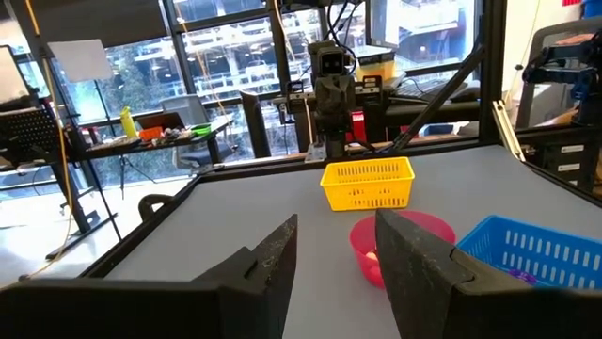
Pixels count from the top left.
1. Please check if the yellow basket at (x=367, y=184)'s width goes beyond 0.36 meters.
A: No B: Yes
A: No
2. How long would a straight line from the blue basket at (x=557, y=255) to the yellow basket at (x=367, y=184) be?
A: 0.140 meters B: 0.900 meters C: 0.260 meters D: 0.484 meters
C: 0.260 meters
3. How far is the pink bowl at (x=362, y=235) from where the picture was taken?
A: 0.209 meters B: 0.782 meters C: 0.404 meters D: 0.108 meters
C: 0.404 meters
